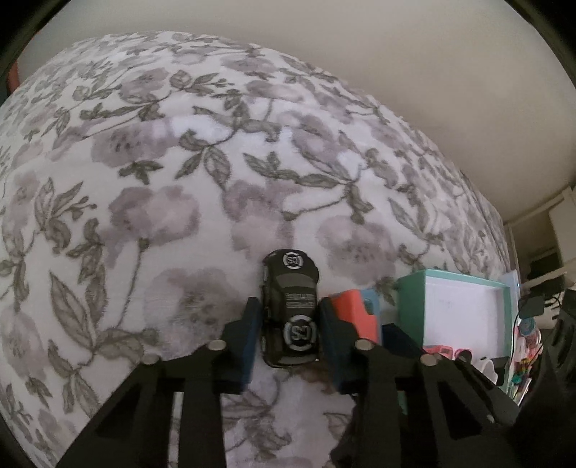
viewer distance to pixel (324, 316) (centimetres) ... 10
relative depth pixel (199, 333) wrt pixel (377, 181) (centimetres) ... -9
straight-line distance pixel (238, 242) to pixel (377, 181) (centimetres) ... 15
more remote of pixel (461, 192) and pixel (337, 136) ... pixel (461, 192)
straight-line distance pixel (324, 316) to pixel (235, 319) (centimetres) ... 5
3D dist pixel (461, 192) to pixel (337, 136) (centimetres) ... 27
